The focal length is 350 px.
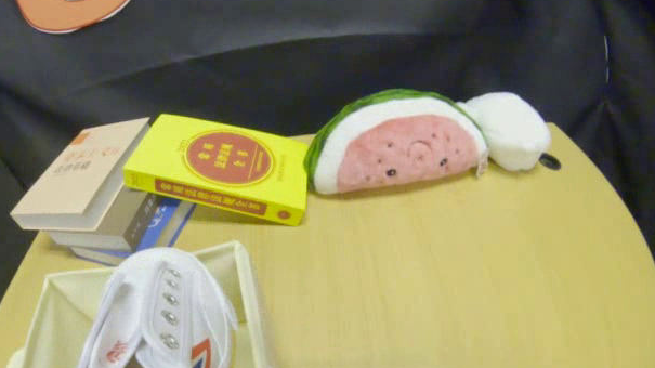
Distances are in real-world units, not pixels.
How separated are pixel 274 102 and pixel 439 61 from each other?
0.417 m

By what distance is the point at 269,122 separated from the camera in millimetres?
778

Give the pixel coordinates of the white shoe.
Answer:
[154, 320]

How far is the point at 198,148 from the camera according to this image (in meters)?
0.485

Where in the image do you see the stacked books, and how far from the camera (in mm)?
(102, 201), 388 mm

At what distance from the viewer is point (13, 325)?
312mm

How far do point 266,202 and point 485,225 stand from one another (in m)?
0.324

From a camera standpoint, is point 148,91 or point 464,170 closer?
point 464,170

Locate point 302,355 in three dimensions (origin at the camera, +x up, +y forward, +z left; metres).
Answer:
(-0.202, 0.325, 0.013)

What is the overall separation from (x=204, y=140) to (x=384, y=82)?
46.2 centimetres

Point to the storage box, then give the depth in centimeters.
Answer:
(48, 337), 19.3 centimeters

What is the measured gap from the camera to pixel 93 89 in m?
0.624

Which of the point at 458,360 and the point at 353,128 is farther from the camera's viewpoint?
the point at 353,128

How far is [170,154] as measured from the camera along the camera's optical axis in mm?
459

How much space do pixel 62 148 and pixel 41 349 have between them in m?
0.704

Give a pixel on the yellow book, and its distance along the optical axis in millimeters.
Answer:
[219, 166], 470 millimeters

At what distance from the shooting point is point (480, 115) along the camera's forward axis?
0.577m

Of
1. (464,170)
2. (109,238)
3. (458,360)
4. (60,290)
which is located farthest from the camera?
(464,170)

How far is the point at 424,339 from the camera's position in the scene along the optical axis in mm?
338

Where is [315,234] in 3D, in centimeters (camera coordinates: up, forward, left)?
(-7.7, 47.1, 1.5)

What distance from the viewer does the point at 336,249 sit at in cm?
44.7
